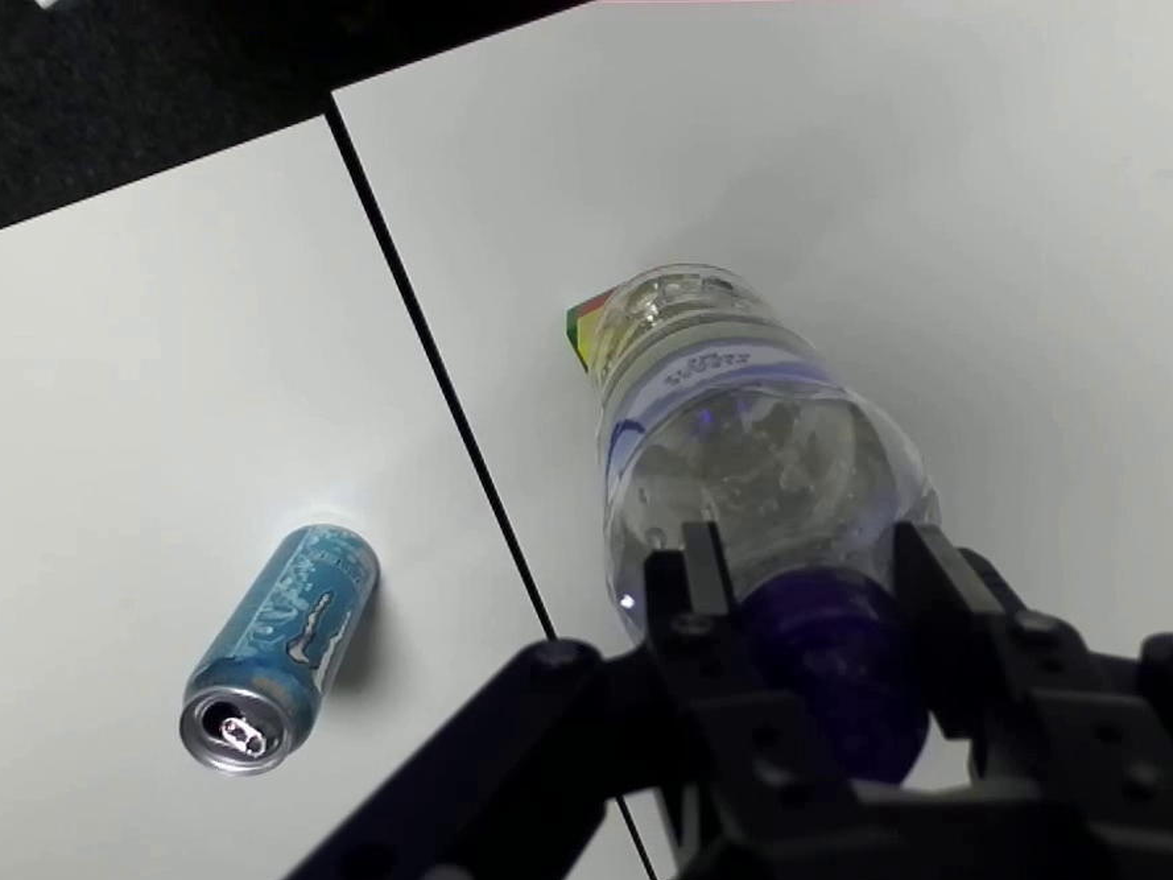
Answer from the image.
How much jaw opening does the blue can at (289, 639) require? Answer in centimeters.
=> 6.3 cm
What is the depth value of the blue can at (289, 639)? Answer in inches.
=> 18.4 in
